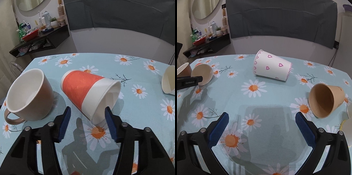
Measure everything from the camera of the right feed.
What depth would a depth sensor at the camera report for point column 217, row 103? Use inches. It's about 6.9 in away.
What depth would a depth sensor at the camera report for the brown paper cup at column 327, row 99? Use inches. It's about 6.3 in away.
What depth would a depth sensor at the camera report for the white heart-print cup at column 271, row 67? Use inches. It's about 7.6 in away.
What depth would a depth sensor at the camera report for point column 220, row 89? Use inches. It's about 8.1 in away.
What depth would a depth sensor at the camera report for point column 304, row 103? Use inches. It's about 6.9 in away.
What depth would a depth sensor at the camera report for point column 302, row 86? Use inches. It's about 8.3 in away.
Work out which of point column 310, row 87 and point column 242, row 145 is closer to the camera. Point column 242, row 145 is nearer.
